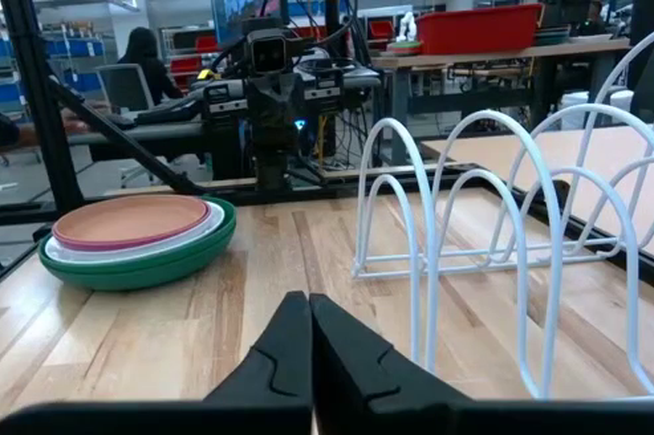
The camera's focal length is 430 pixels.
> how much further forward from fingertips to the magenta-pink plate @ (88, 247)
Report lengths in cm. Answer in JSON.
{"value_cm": 35.3}
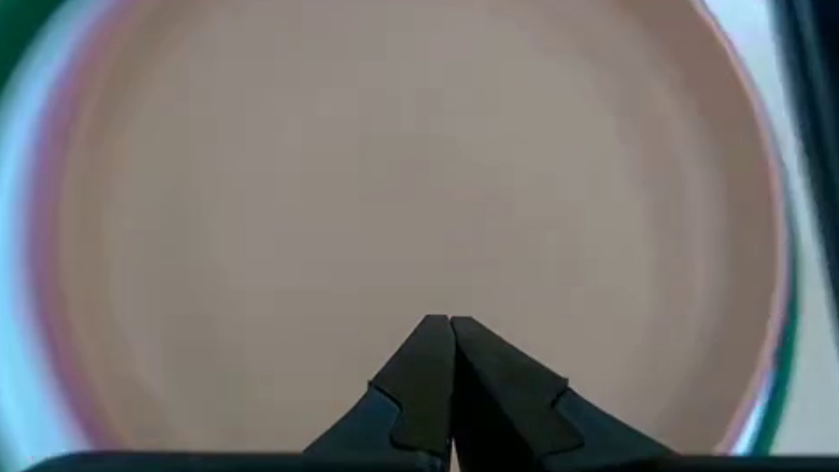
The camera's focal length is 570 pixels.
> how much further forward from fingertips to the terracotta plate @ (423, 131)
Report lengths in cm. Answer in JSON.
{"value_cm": 6.9}
